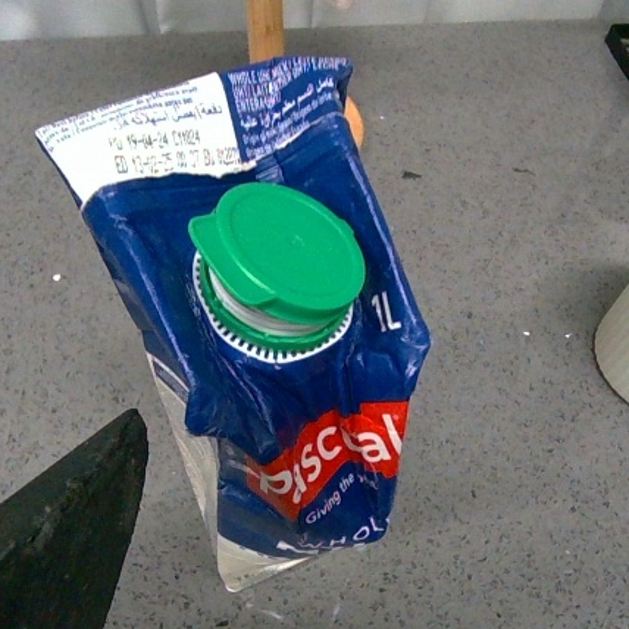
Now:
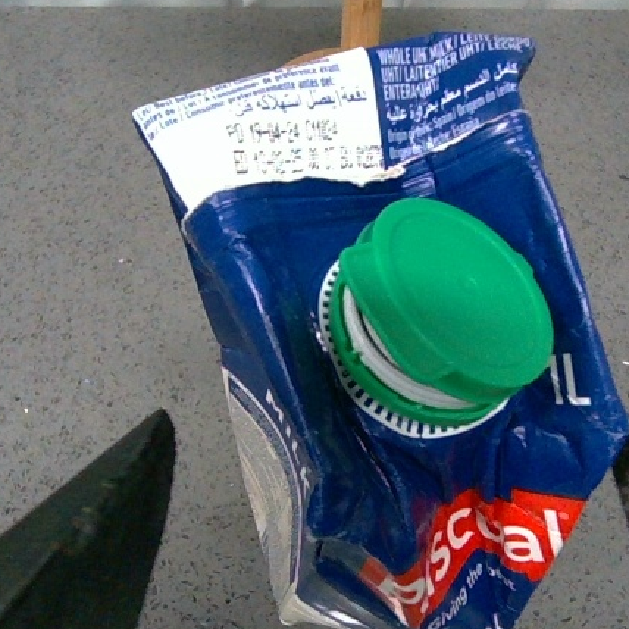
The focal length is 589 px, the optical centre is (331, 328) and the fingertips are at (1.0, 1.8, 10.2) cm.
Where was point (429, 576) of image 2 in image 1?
[301, 476]
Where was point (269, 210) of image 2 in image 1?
[145, 199]
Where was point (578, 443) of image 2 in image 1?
[396, 357]
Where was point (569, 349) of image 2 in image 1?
[384, 288]
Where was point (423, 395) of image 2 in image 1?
[269, 327]
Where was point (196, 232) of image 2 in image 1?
[90, 219]
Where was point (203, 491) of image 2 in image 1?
[148, 481]
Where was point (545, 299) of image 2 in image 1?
[361, 249]
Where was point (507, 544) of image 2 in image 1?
[363, 449]
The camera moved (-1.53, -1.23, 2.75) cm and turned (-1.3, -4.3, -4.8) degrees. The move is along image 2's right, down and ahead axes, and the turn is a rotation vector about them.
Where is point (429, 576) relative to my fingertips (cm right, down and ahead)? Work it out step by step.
Same point in image 1: (301, 476)
Lens distortion: small
With the camera's turn undone = (301, 476) rotated by (1.3, 4.3, 4.8) degrees = (334, 460)
Disparity in y = 460 - 576 = -116 px
Pixels from centre = 460 - 328 = 132 px
Depth = (focal length · move down - pixels from centre · move ahead) / disparity = (589 · (-1.23) - 132 · 2.75) / (-116) = (-724.47 - 363) / (-116) = -1087.47 / (-116) = 9.4 cm
Right of the camera = (x - centre x) · depth / focal length = (429 - 331) · 9.4 / 589 = 1.6 cm
Down from the camera = (y - centre y) · depth / focal length = (576 - 328) · 9.4 / 589 = 4.0 cm
Offset = (right, down, depth) - fingertips = (1.6, 4.0, 9.4) - (1.0, 1.8, 10.2) = (0.6, 2.2, -0.8) cm
If I closed now, would that point be between the fingertips? maybe
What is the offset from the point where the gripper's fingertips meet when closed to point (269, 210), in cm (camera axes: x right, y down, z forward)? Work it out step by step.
Same point in image 1: (145, 199)
Lens distortion: small
With the camera's turn undone = (145, 199) rotated by (1.3, 4.3, 4.8) degrees = (203, 175)
Disparity in x = 203 - 269 = -66 px
Pixels from centre = 203 - 331 = -128 px
Depth = (focal length · move right - pixels from centre · move ahead) / disparity = (589 · (-1.53) - (-128) · 2.75) / (-66) = (-901.17 - (-352)) / (-66) = -549.17 / (-66) = 8.3 cm
Right of the camera = (x - centre x) · depth / focal length = (269 - 331) · 8.3 / 589 = -0.9 cm
Down from the camera = (y - centre y) · depth / focal length = (210 - 328) · 8.3 / 589 = -1.7 cm
Offset = (right, down, depth) - fingertips = (-0.9, -1.7, 8.3) - (1.0, 1.8, 10.2) = (-1.9, -3.5, -1.9) cm
If I closed now, would that point be between the fingertips? no
